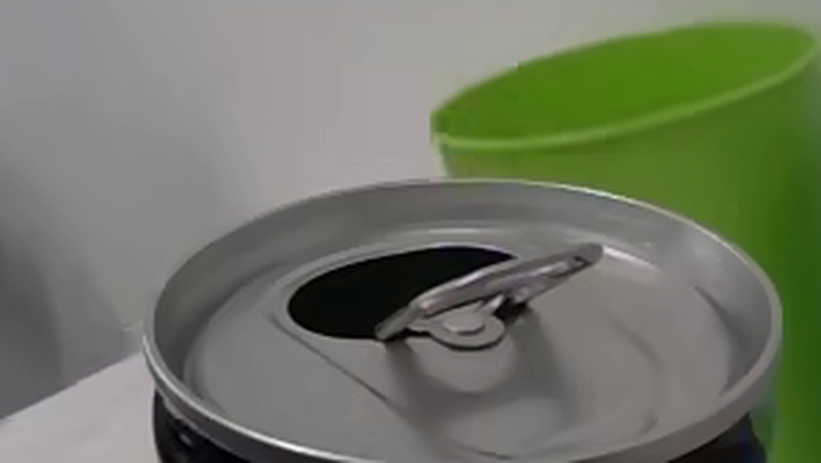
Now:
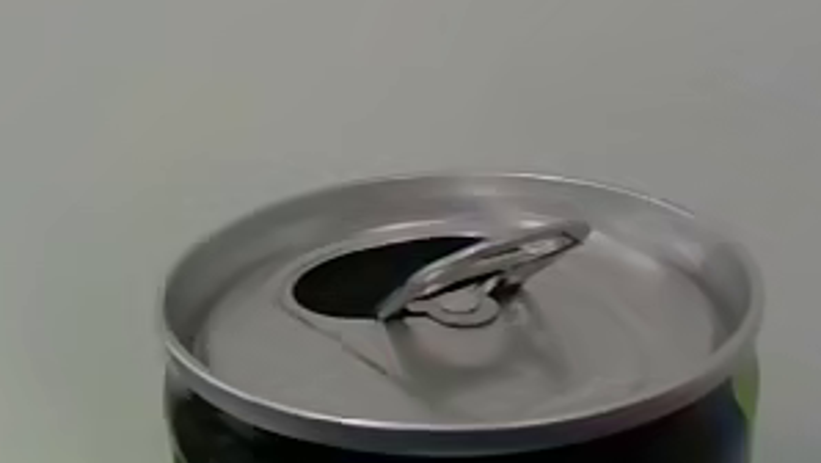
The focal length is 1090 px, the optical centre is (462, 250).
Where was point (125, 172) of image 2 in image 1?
out of view
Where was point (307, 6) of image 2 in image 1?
out of view
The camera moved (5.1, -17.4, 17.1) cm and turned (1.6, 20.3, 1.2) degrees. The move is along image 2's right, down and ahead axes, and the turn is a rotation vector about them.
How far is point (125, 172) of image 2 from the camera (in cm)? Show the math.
In image 1: out of view, so can't triangulate
Depth ~ 28.6 cm
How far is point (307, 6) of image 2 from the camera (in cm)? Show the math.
In image 1: out of view, so can't triangulate
Depth ~ 24.7 cm
